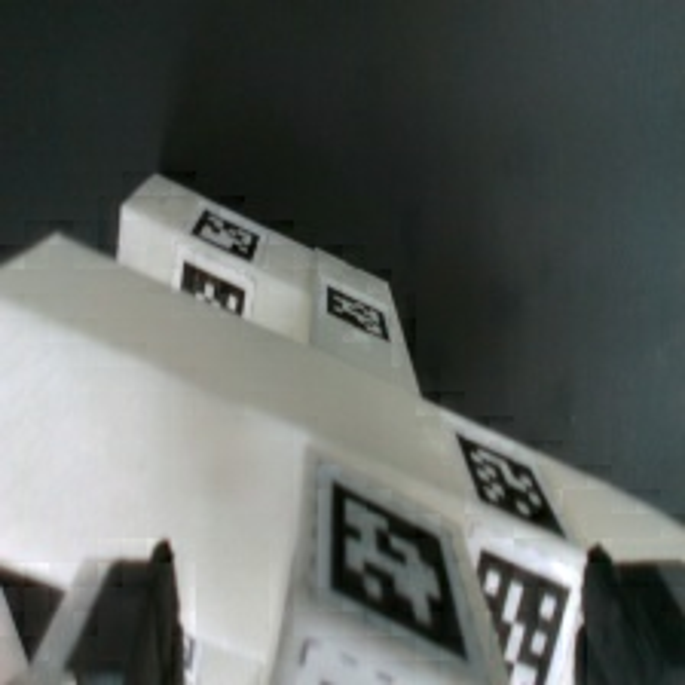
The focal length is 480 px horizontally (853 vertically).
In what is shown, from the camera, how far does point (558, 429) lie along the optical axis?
0.20 m

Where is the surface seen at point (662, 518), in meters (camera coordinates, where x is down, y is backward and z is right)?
(0.026, -0.125, 0.081)

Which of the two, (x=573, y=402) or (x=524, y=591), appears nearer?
(x=524, y=591)

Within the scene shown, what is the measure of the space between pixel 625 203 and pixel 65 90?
0.693 ft

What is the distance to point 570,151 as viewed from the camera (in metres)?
0.18

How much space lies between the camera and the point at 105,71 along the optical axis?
0.17 m

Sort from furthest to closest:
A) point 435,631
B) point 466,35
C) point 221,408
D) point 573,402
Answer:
1. point 573,402
2. point 466,35
3. point 221,408
4. point 435,631

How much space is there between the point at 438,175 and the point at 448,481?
0.10 meters

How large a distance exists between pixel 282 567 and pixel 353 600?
0.03m

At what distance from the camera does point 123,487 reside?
9.0 centimetres

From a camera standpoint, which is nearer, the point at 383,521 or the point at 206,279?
the point at 383,521

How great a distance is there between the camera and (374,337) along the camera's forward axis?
143mm

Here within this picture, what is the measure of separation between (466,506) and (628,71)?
14.1 cm

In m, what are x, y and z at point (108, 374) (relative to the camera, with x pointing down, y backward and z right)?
(0.004, -0.087, -0.043)

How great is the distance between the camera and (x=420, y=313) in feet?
0.63

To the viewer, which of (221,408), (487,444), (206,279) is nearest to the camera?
(221,408)

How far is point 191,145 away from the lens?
179 mm

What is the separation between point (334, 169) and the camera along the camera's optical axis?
0.600 feet

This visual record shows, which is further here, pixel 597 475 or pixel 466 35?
pixel 597 475

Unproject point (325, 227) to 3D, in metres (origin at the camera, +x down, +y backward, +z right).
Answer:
(-0.024, -0.186, -0.008)

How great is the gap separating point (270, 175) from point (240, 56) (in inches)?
1.02

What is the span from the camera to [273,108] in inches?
7.02
